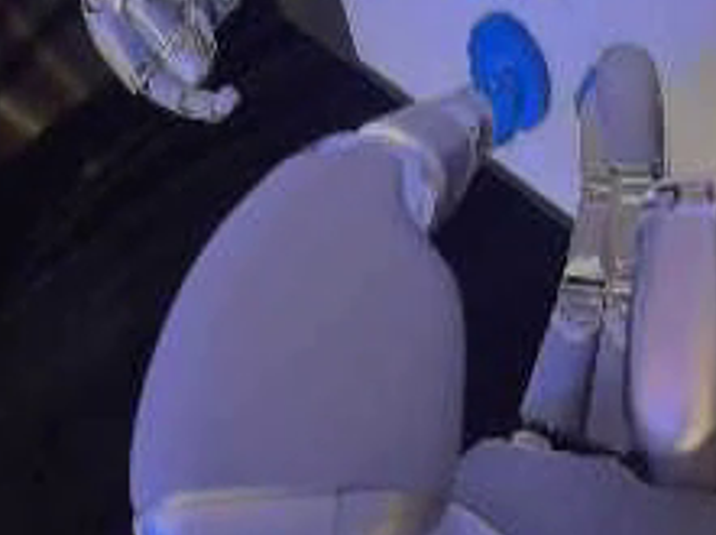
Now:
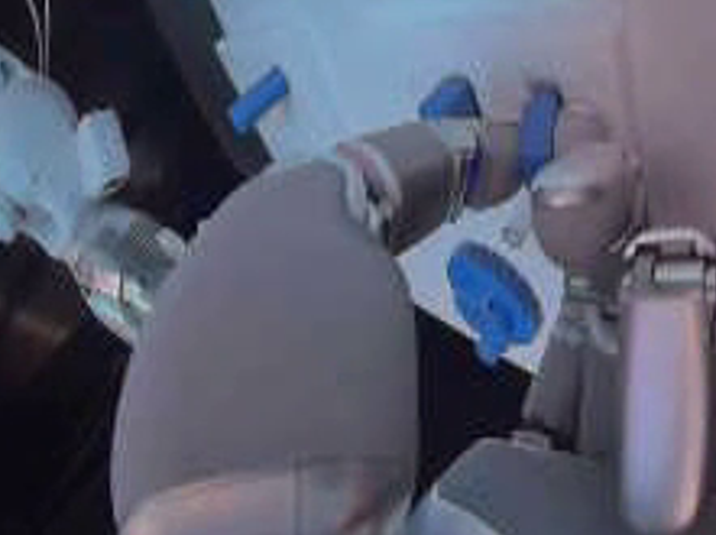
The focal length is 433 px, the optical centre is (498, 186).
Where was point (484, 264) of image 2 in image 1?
[507, 33]
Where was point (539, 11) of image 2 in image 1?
out of view
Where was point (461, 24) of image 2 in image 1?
out of view
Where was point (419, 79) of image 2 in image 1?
out of view
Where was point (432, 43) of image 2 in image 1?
out of view
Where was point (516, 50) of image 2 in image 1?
out of view
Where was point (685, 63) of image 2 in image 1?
out of view
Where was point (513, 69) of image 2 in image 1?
out of view
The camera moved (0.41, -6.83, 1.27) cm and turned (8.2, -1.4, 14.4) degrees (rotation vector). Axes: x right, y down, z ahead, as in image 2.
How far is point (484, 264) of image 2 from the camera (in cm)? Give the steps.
In image 1: (507, 33)
Lens distortion: too large to triangulate
Estimated depth ≈ 22.1 cm
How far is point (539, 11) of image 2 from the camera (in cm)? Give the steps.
In image 1: out of view, so can't triangulate
Estimated depth ≈ 12.2 cm
